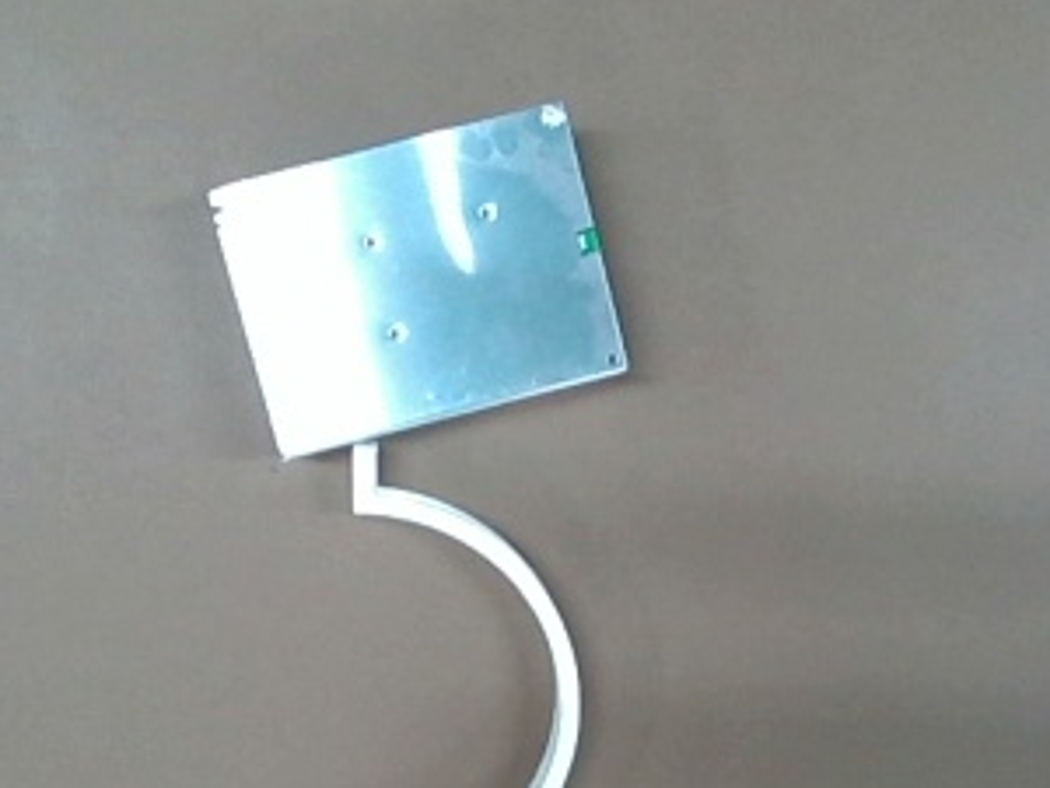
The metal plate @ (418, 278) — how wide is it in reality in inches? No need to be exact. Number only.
5
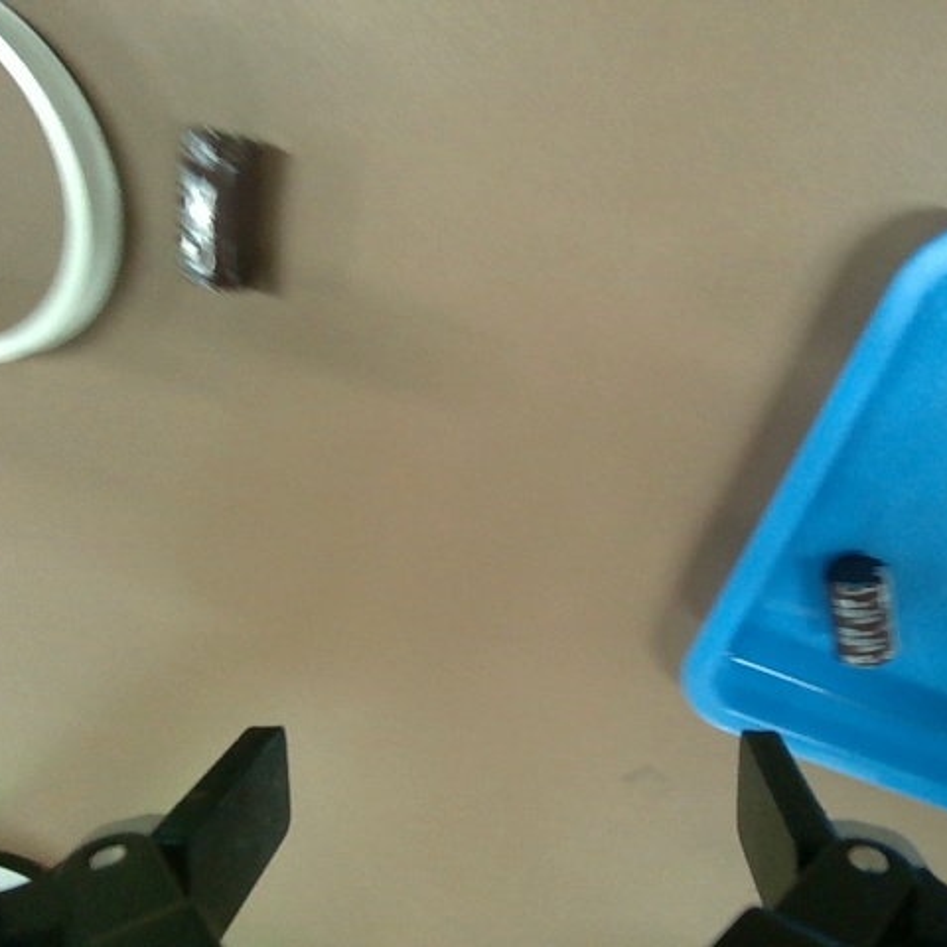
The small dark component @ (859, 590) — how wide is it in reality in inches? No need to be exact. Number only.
1
